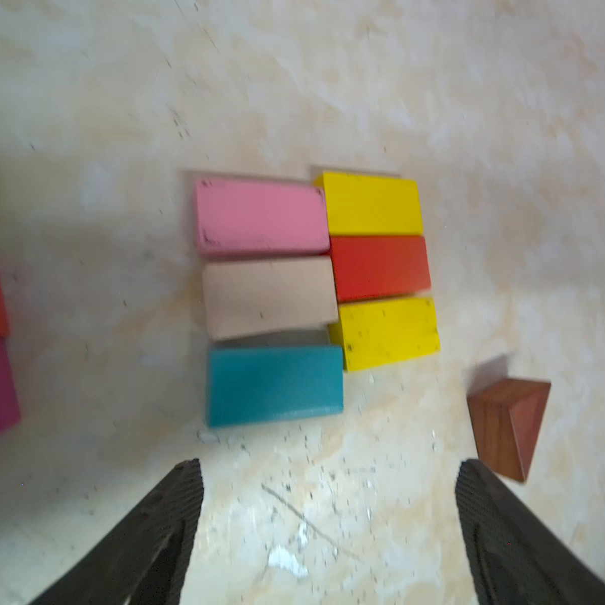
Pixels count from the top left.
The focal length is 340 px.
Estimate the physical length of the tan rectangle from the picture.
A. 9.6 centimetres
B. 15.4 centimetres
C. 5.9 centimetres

C.

